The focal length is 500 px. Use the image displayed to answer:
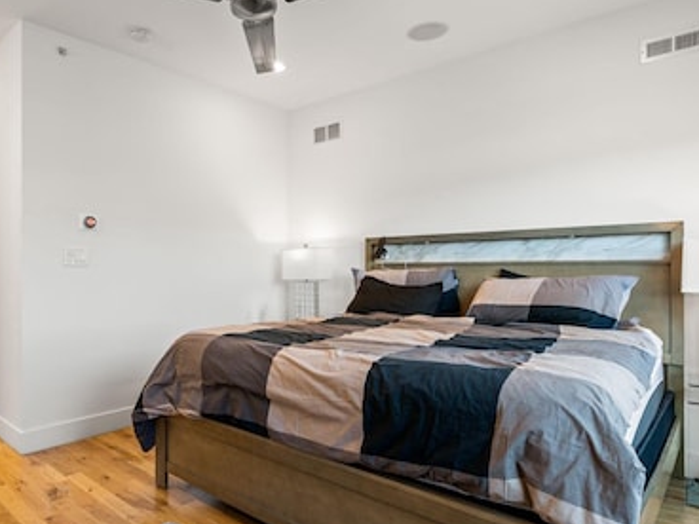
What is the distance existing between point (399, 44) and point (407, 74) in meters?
0.63

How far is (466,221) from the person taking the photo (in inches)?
161

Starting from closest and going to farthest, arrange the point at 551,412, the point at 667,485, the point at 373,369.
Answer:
the point at 551,412 → the point at 373,369 → the point at 667,485

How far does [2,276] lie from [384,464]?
9.32 feet

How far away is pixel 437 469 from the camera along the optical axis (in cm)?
167

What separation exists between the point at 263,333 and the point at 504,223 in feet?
7.11

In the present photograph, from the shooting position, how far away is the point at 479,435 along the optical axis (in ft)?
5.31

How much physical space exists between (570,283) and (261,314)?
2.64 m

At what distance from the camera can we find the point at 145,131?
3628 millimetres

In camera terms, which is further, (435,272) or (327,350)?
(435,272)

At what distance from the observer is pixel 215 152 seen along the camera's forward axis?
426 cm

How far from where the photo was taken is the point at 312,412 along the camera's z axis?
75.9 inches

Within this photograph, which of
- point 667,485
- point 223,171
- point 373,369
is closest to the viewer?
point 373,369

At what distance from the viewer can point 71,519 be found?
2.13 m

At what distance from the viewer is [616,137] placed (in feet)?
11.6

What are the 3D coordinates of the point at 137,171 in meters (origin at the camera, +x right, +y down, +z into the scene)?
(-1.61, -0.69, 3.57)

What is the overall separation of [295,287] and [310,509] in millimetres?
3163

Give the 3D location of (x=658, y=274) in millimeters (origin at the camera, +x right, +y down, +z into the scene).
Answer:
(1764, 71, 3397)

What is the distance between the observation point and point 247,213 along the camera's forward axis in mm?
4613

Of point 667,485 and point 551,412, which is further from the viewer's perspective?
point 667,485

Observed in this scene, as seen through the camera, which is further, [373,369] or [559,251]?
[559,251]

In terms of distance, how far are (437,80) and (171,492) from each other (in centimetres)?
354

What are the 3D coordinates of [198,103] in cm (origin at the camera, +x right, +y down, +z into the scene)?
(-130, -135, 409)
